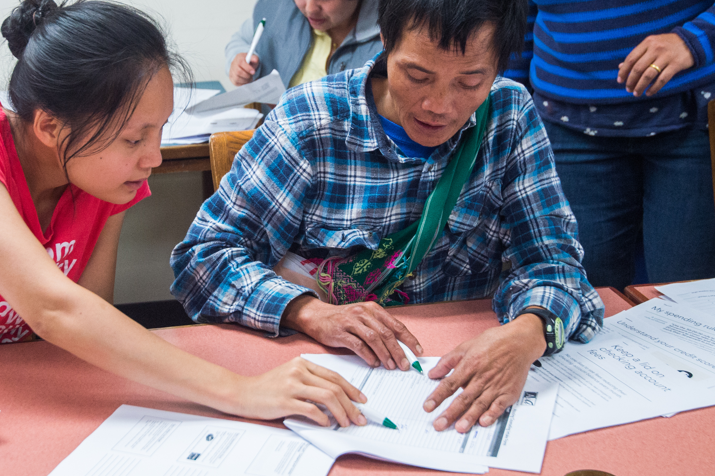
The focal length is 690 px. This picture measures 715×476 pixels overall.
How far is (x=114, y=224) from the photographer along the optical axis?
4.05 ft

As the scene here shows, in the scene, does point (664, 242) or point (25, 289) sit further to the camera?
point (664, 242)

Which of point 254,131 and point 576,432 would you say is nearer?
point 576,432

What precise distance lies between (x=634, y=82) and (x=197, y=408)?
976 mm

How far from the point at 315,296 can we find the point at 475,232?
14.0 inches

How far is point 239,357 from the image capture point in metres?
0.96

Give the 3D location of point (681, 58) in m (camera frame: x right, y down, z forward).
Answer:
(0.60, -0.33, 1.27)

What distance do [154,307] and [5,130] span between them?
6.16 feet

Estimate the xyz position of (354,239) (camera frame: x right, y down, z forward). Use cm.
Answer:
(0, 0, 114)

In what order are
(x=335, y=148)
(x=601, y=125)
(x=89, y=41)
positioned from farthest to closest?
(x=601, y=125)
(x=335, y=148)
(x=89, y=41)

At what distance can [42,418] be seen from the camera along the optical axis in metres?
0.79

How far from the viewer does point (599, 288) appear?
4.02 ft

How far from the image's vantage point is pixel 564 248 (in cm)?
113

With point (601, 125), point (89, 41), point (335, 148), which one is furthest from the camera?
point (601, 125)

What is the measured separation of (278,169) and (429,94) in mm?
272

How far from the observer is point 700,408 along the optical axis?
0.81m

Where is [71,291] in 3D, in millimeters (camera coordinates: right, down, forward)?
(-327, 61, 809)

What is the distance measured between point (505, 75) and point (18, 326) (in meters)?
1.19

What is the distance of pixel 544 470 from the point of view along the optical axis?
0.70 metres

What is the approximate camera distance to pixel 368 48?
2.33m

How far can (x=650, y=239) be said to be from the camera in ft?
4.95

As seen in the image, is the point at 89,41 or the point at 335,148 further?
the point at 335,148

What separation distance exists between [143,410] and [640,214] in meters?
1.21
